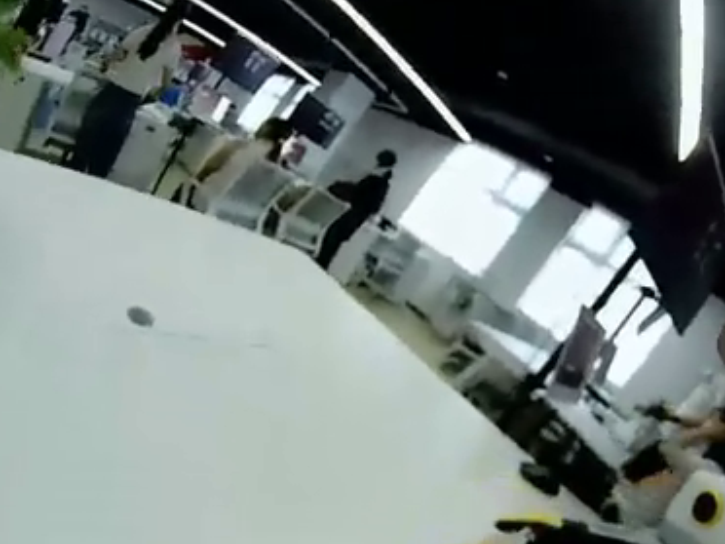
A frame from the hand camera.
From the lens, the surface at (260, 209) is about 2.59 m away.
The camera depth at the surface at (476, 192) is 4.94 m.
Measured in 3D, the distance from the surface at (260, 209) to the surface at (439, 223) is 2.94 m.
Seen from the camera, the surface at (427, 180) lies at a depth of 5.33 m.
As far as I can tell, the surface at (404, 287) is 4.72 m from the camera.
The depth of the surface at (453, 131) is 5.27 m.
The image puts the surface at (439, 223) at a depth of 5.05 m.
The distance between the lens and the surface at (702, 84) is 1.35 m.
